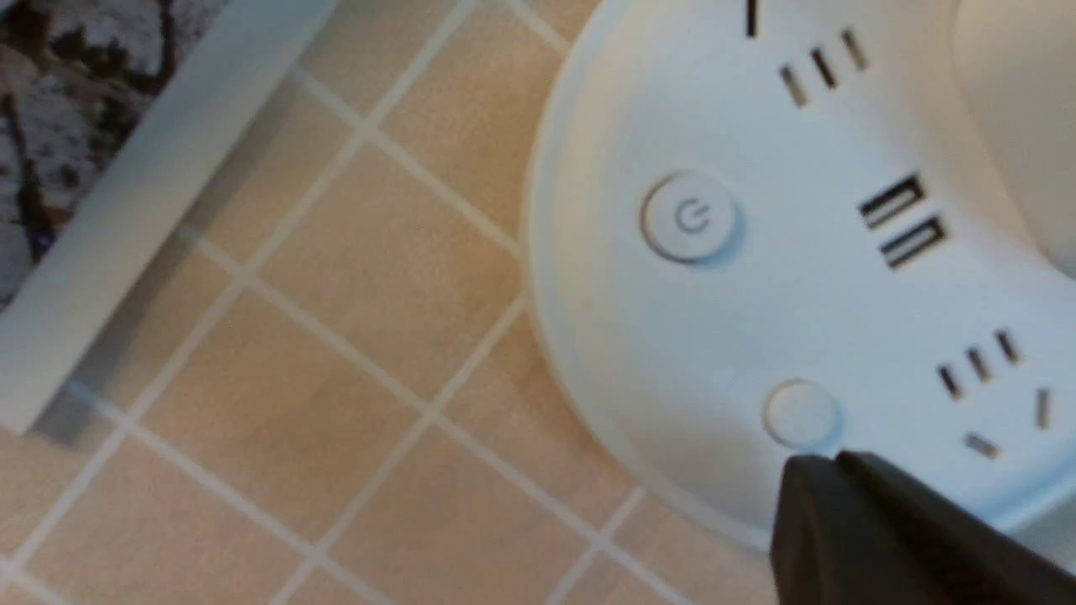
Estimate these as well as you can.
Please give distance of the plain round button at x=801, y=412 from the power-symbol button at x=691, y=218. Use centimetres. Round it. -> Approximately 4 cm
